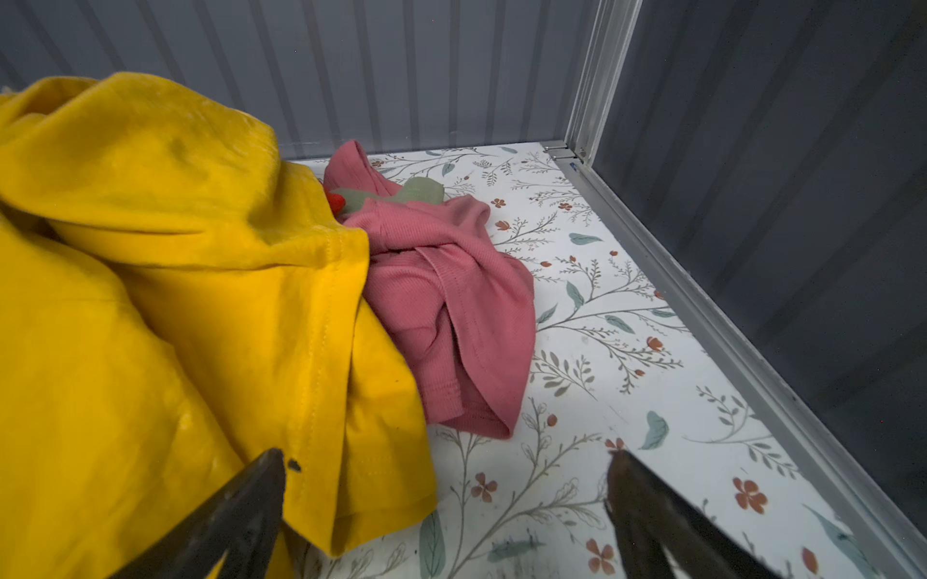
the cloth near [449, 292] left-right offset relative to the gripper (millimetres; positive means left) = -3
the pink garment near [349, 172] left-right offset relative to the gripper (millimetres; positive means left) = 107
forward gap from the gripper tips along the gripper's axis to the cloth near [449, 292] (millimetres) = 111
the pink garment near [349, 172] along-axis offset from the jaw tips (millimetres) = 325
